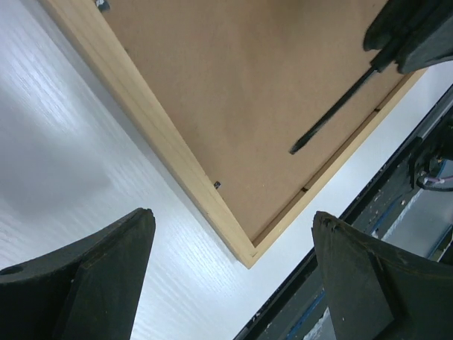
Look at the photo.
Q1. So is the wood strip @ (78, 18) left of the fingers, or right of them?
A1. Left

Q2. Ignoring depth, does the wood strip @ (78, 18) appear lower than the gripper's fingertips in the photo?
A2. No

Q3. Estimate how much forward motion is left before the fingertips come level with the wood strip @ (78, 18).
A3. 2.0 in

